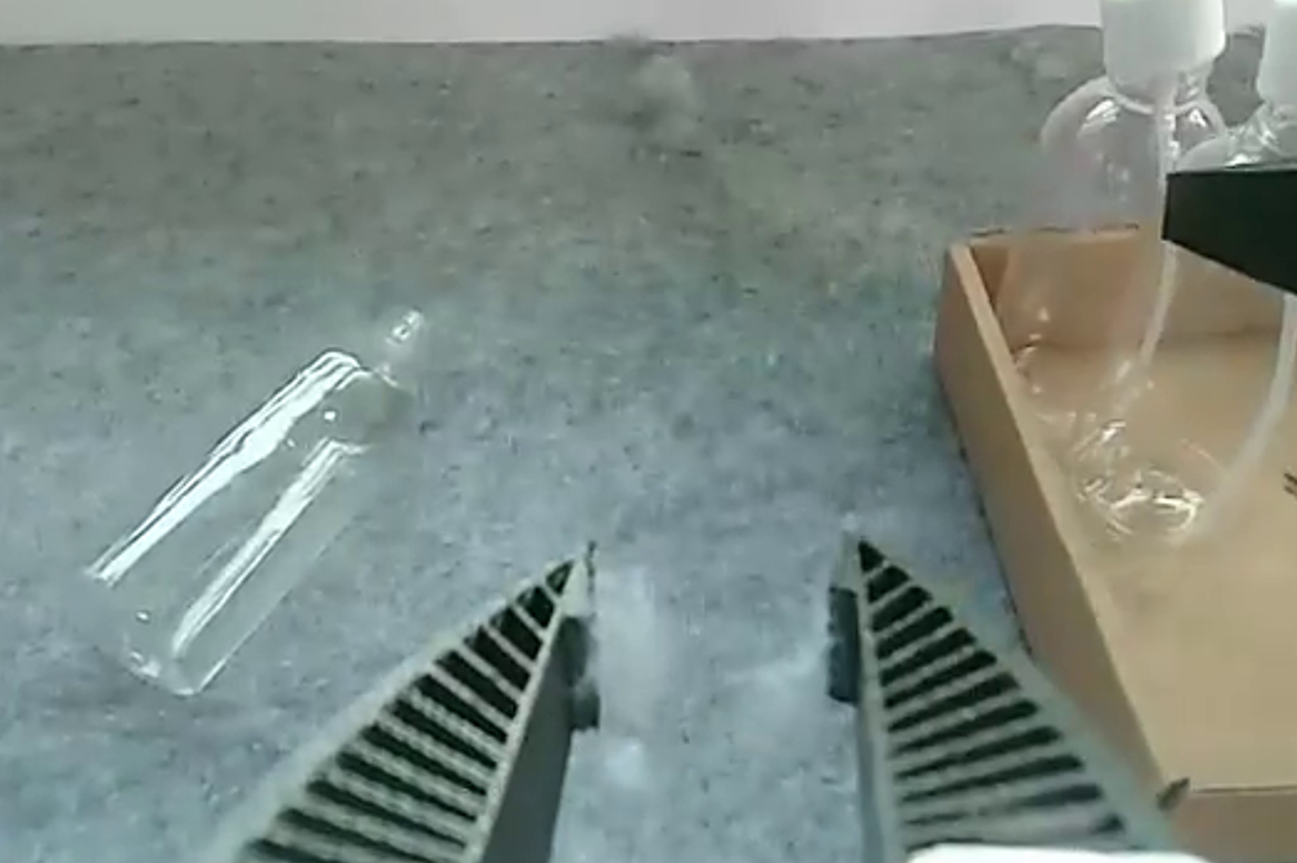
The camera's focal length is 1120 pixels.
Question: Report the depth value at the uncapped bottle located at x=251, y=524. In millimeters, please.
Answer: Estimated at 289 mm.

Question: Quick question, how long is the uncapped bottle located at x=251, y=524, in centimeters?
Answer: 11.2 cm, roughly.

